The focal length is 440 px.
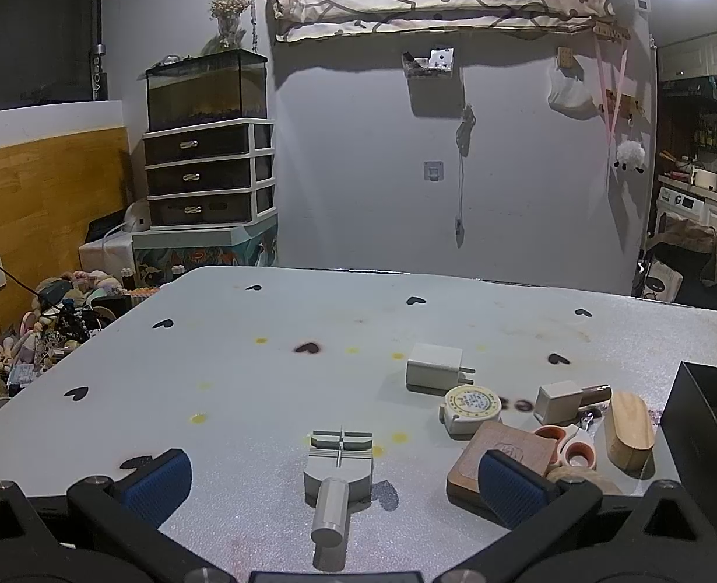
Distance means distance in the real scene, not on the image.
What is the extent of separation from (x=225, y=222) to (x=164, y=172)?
0.232 m

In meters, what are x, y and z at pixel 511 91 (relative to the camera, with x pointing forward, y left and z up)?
(1.056, -0.417, 0.556)

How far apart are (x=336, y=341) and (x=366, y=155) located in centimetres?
83.8

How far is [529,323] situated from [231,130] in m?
0.861

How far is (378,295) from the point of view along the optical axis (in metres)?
0.634

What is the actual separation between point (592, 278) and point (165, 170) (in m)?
1.258

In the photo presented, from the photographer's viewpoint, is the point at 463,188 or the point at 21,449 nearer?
the point at 21,449

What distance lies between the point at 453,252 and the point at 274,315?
792 millimetres

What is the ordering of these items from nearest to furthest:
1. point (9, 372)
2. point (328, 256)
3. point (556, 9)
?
point (9, 372)
point (556, 9)
point (328, 256)

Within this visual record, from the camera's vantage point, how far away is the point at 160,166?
1.080 meters

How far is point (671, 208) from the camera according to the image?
2.356 meters

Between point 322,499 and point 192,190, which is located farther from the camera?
point 192,190

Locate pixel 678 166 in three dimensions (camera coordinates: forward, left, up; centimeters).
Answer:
(237.4, -224.6, 96.6)

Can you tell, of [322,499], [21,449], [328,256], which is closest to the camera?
[322,499]

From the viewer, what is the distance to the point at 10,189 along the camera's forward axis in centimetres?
84.6

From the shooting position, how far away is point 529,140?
1.093 meters

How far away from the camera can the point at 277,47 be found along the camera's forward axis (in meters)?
1.123

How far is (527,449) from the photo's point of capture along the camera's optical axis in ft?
0.952

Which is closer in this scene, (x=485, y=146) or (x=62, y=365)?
(x=62, y=365)

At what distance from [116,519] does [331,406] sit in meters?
0.323

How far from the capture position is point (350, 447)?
0.309 m

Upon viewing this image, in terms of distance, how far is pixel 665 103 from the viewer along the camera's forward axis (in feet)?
8.134

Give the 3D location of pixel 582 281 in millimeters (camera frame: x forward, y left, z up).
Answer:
(1186, -668, 48)
